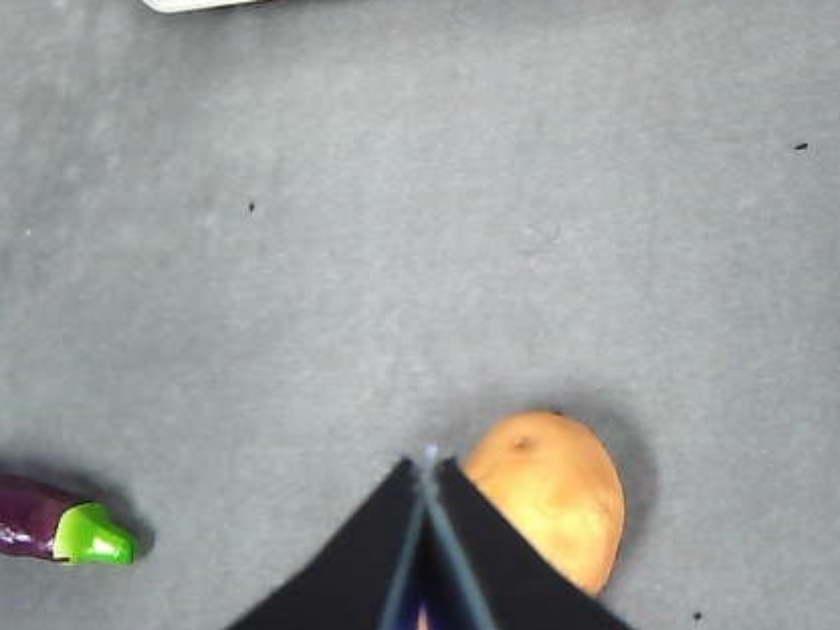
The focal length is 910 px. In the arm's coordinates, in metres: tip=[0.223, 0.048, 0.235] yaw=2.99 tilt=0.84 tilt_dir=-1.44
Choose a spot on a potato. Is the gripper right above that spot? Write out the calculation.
Potato: pixel (548, 495)
Spot straight below the gripper: (612, 621)
Offset right in the picture ≈ -0.011 m
Offset up in the picture ≈ 0.035 m
Picture right, in the arm's axes = (cos(yaw), sin(yaw)) = (cos(2.99), sin(2.99)) = (-0.989, 0.151)
Picture up, in the arm's axes = (-sin(yaw), cos(yaw)) = (-0.151, -0.989)
Move = offset right * picture right + offset up * picture up = -0.011 * (-0.989, 0.151) + 0.035 * (-0.151, -0.989) = (0.006, -0.036) m
Target = tip + move = (0.223, 0.048) + (0.006, -0.036) = (0.229, 0.012) m
Distance to move = sqrt(0.006^2 + (-0.036)^2) = 0.036 m
Lined up (within 0.02 m)? 0.036 >= 0.02, so no
